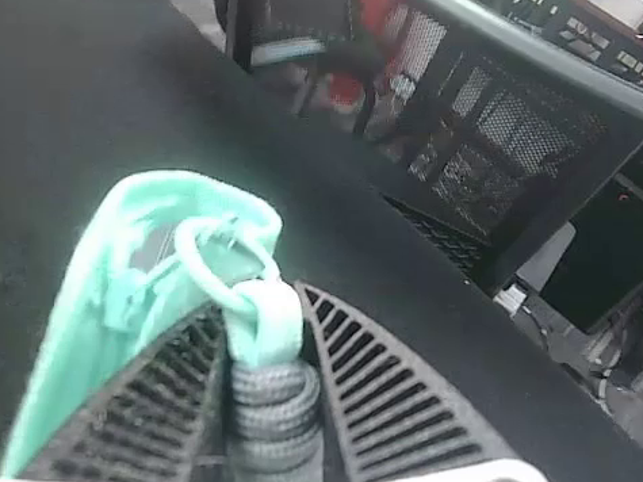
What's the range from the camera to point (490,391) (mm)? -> About 445mm.
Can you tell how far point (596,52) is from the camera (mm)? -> About 1266mm.
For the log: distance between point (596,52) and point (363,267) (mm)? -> About 1033mm.
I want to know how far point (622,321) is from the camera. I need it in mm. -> About 1900mm.
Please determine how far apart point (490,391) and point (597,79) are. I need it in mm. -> About 277mm.
